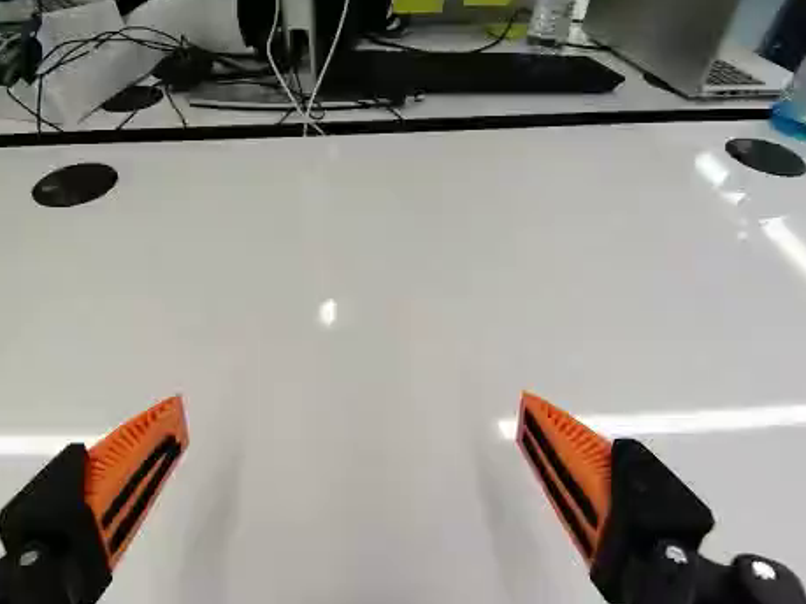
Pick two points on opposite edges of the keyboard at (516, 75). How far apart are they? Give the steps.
True span: about 42.9 cm
Endpoints: (327, 75), (620, 75)
Span in the image = 620 - 327 = 293 px
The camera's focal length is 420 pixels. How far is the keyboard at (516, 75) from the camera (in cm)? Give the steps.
Depth = focal length * true span / span in the image = 420 * 42.9 / 293 = 61.5 cm
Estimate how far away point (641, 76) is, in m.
0.656
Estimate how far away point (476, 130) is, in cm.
55.2
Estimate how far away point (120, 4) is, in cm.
65.3
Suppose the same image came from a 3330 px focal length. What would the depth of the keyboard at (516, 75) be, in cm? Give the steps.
Depth = focal length * true span / span in the image = 3330 * 42.9 / 293 = 487.6 cm
